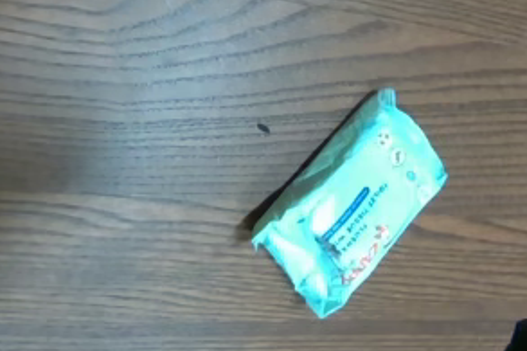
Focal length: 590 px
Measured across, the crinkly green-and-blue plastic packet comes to 3 in.
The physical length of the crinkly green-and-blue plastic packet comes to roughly 5 in.
